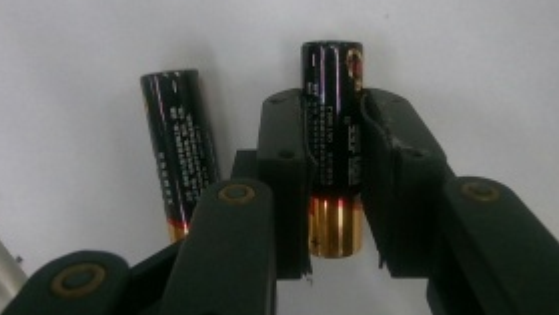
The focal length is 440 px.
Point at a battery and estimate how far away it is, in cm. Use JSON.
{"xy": [177, 123], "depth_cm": 10.3}
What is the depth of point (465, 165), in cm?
11.2
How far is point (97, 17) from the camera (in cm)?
11.4
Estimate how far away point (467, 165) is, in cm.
11.2
